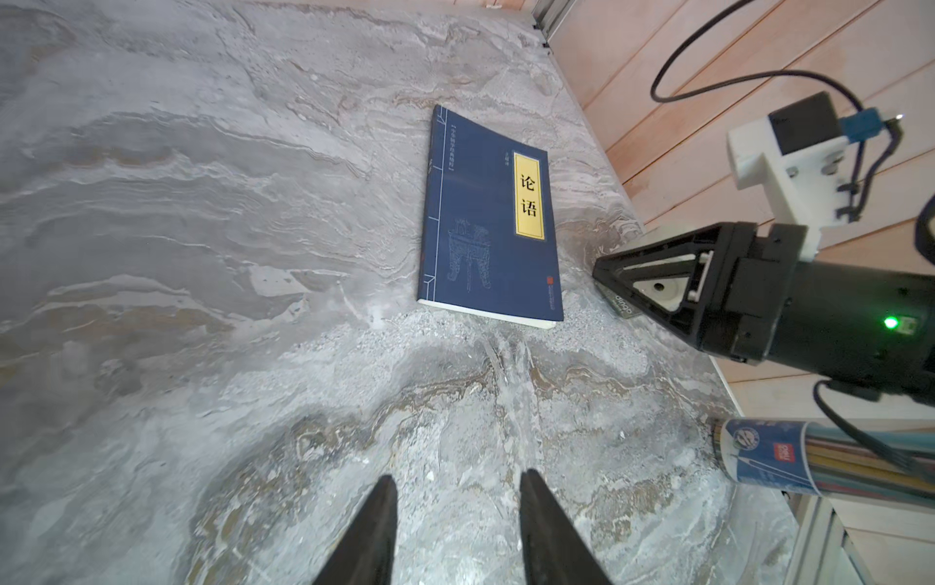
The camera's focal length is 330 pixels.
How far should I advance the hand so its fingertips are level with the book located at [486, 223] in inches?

8.8

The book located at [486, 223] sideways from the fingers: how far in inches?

1.0 right

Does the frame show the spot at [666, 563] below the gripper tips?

yes

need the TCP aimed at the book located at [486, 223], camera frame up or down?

up

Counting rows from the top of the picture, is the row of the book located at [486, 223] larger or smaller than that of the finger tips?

smaller

